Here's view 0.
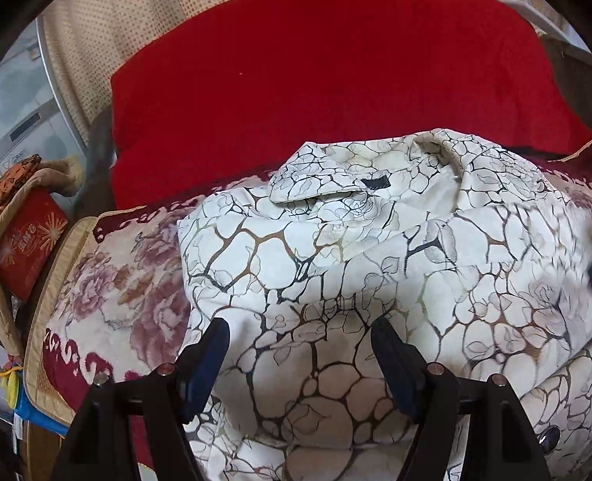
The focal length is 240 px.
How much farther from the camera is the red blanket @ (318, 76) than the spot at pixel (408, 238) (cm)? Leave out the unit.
25.8
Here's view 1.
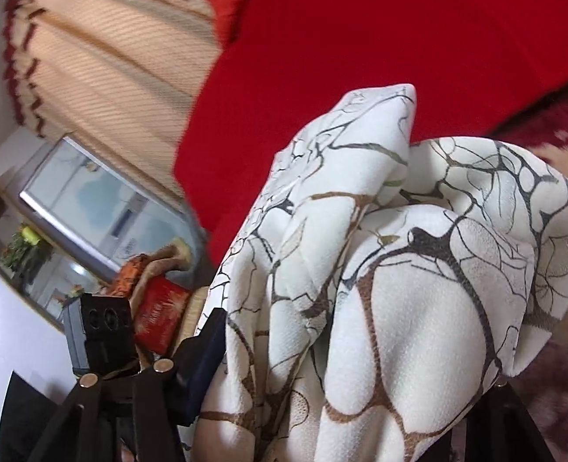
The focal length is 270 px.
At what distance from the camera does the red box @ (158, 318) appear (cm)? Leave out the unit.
94.1
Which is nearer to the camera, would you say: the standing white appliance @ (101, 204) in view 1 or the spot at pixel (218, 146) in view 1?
spot at pixel (218, 146) in view 1
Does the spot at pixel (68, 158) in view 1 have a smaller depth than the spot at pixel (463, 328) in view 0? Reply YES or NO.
NO
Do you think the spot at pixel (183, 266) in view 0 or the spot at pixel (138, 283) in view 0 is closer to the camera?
spot at pixel (183, 266) in view 0
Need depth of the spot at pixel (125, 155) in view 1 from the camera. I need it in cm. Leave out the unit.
130.1
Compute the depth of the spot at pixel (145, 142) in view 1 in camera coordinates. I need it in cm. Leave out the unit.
119.5
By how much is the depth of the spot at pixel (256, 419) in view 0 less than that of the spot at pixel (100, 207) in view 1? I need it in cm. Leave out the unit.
117.1
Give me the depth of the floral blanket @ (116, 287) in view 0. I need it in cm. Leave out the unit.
29.7
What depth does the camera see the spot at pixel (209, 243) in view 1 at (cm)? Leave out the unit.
102.1
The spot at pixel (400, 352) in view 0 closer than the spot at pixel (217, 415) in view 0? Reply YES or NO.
YES
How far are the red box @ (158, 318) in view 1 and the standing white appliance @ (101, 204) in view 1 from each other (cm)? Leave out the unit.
81.3
